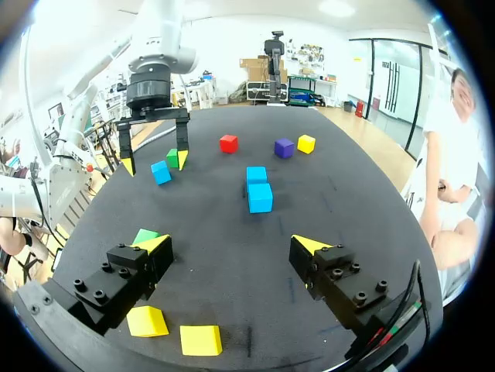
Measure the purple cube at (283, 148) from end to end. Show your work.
True size ≈ 4.2 cm
Edge pixels: (274, 148), (294, 148)
Apparent size = 294 - 274 = 20 px
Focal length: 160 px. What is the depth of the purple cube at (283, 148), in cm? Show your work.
Distance = focal length · true size / apparent size = 160 · 4.2 / 20 = 33.6 cm
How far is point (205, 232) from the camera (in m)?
0.205
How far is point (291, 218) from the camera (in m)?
0.214
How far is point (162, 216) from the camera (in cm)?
22.8
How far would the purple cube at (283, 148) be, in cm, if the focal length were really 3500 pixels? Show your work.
Distance = focal length · true size / apparent size = 3500 · 4.2 / 20 = 735.0 cm
